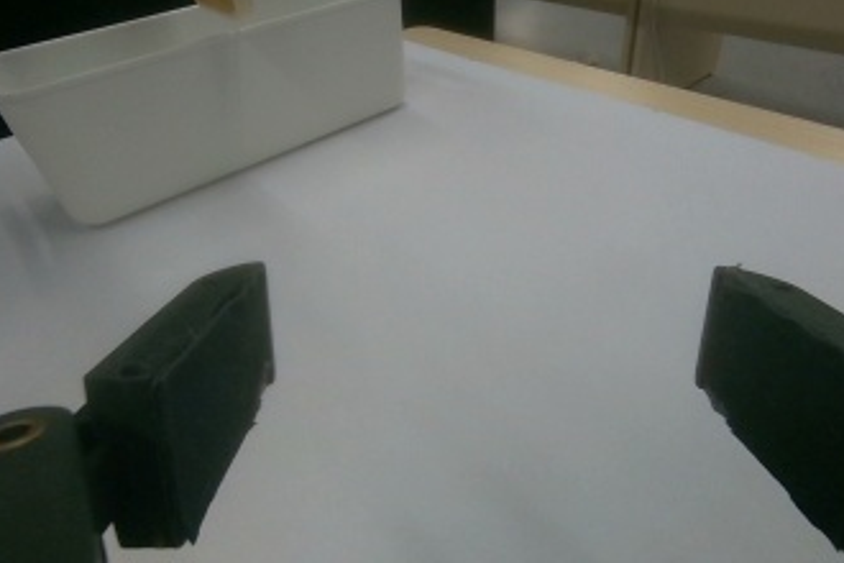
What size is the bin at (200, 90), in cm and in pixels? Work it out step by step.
True size ~ 25.6 cm
Edge pixels: (21, 145), (399, 53)
Apparent size = sqrt((399 - 21)**2 + (145 - 53)**2) = 389 px
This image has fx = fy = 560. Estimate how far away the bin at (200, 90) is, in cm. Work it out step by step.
Depth = focal length * true size / apparent size = 560 * 25.6 / 389 = 36.9 cm
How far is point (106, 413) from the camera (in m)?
0.06
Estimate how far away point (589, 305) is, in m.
0.27
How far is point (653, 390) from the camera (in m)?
0.23
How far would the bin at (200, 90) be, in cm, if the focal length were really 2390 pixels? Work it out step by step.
Depth = focal length * true size / apparent size = 2390 * 25.6 / 389 = 157.3 cm
